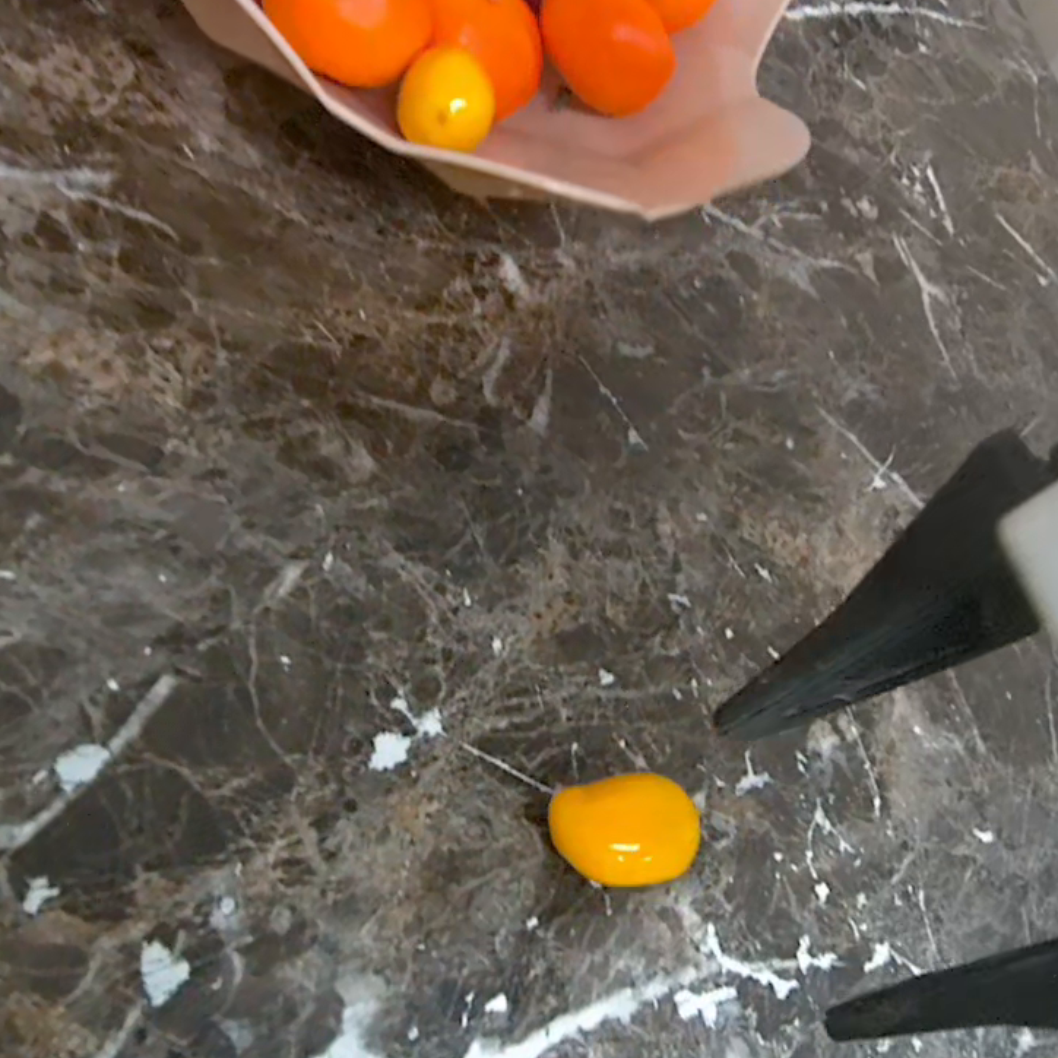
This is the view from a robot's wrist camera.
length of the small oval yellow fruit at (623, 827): 36 millimetres
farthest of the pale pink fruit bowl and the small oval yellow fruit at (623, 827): the pale pink fruit bowl
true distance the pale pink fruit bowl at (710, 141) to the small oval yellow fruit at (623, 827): 196 millimetres
